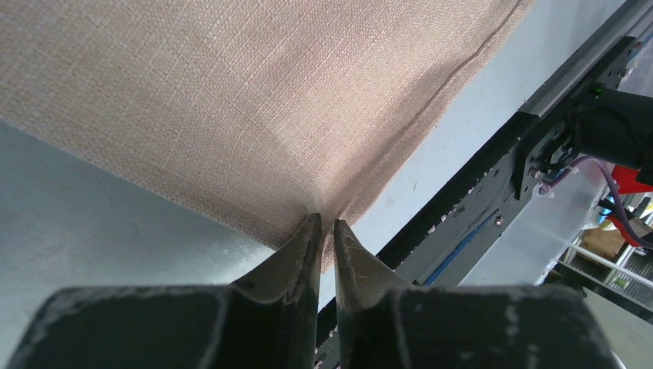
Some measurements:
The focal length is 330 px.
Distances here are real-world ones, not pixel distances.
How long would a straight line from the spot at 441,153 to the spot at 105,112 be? approx 0.178 meters
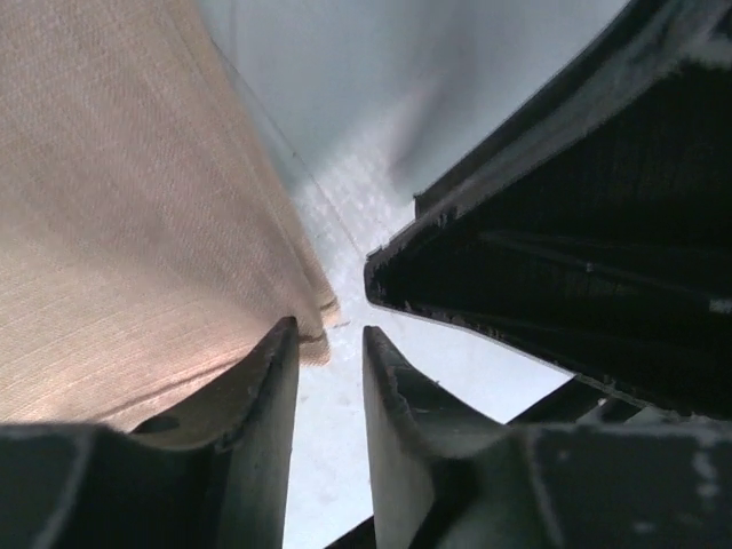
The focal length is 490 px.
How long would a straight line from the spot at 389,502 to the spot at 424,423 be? approx 0.015 meters
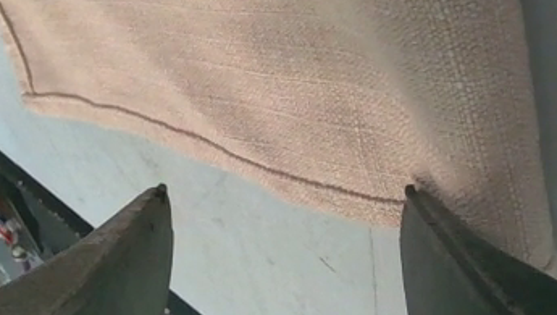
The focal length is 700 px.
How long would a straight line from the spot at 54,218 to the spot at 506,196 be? approx 0.404 meters
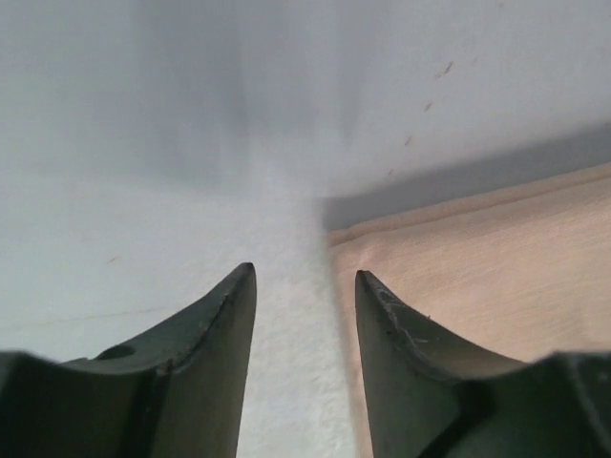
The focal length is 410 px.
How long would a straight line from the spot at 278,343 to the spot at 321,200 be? approx 0.077 meters
